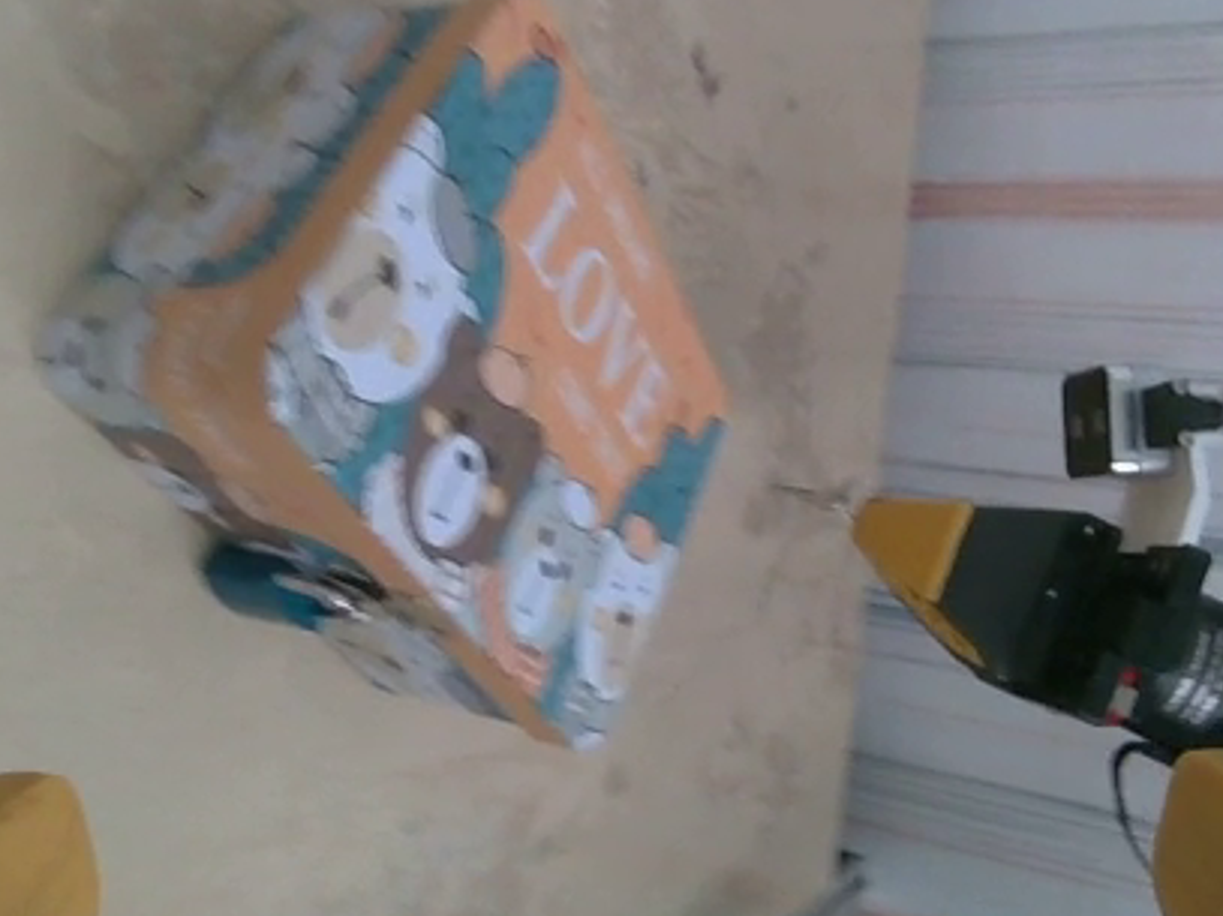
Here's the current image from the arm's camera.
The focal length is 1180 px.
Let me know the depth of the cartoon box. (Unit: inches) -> 9.6 inches
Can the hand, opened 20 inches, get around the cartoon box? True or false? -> true
